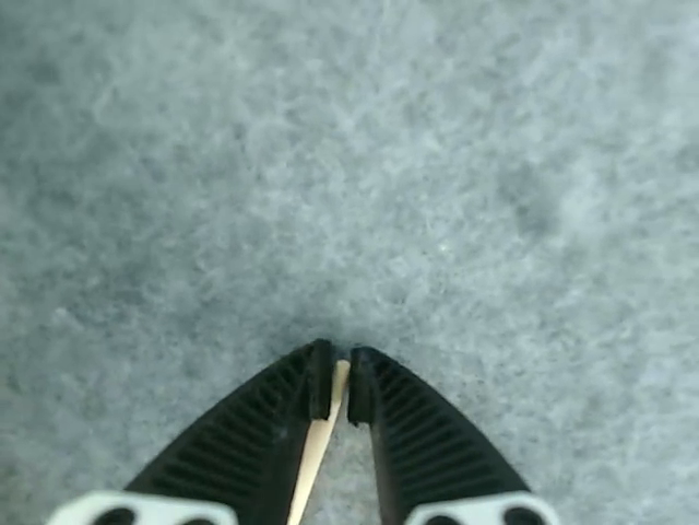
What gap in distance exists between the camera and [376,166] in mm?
106

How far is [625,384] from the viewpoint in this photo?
0.385ft

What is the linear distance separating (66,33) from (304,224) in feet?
0.21

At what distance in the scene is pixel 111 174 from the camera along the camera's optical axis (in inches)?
4.37

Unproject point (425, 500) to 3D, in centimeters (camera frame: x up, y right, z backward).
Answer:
(-3.8, 1.0, -8.0)

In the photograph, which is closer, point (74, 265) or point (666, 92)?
point (666, 92)

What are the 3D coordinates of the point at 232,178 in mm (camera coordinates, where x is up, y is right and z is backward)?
(19, -29, -109)

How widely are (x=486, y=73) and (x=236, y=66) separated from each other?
5.1 cm

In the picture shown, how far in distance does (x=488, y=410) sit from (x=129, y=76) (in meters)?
0.11

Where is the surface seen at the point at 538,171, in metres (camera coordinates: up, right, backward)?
(0.019, 0.037, -0.104)

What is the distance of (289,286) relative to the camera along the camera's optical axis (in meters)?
0.12

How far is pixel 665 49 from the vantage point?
0.10 m

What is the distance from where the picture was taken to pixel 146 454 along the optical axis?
0.438 ft

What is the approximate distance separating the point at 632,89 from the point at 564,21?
0.02 metres

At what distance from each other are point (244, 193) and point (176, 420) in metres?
0.06

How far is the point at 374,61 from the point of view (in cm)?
10.0

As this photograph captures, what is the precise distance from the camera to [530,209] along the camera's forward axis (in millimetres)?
106

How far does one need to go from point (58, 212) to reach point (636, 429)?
0.483ft

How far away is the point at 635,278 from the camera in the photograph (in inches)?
4.31
